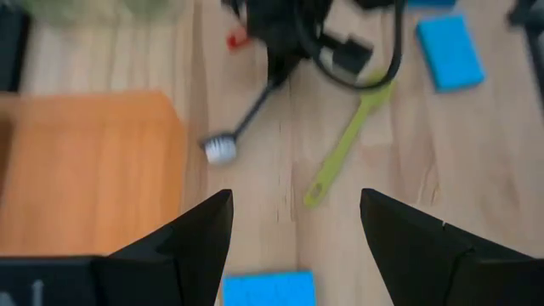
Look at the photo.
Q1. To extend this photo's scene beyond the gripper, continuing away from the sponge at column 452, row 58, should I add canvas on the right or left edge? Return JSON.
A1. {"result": "left"}

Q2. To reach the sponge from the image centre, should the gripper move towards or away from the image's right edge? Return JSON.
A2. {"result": "towards"}

